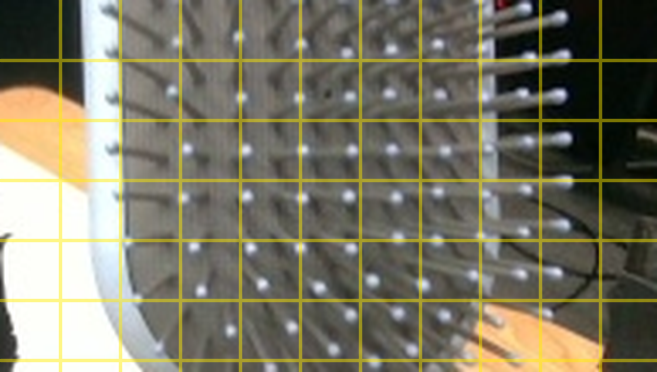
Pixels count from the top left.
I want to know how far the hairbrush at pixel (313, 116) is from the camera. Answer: About 4 in
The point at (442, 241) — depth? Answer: About 4 in
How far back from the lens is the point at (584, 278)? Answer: About 59 in
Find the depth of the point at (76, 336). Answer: About 11 in
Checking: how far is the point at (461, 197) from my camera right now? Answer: About 4 in
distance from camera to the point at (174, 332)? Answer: About 4 in
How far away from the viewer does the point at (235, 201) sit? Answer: About 4 in
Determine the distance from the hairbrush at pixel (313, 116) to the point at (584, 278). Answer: About 59 in
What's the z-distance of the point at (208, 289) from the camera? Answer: About 4 in
